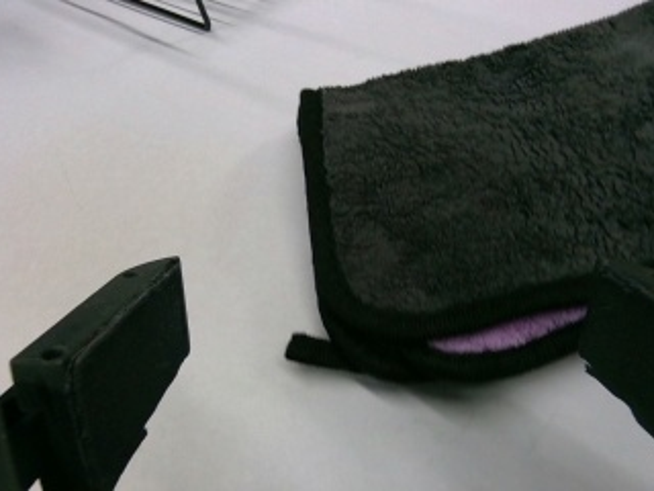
line length the spot at pixel (x=534, y=86) to the folded dark towel seen at (x=542, y=193) ... 6 centimeters
measured depth of the folded dark towel seen at (x=542, y=193) ... 16 centimeters
est. distance the spot at pixel (x=260, y=281) to the spot at pixel (x=417, y=451) ... 9 centimeters
the spot at pixel (x=227, y=68) / the spot at pixel (x=462, y=342) distance ... 23 centimeters
depth offset the spot at pixel (x=260, y=281) relative to the spot at pixel (x=417, y=451) ... 5 centimeters
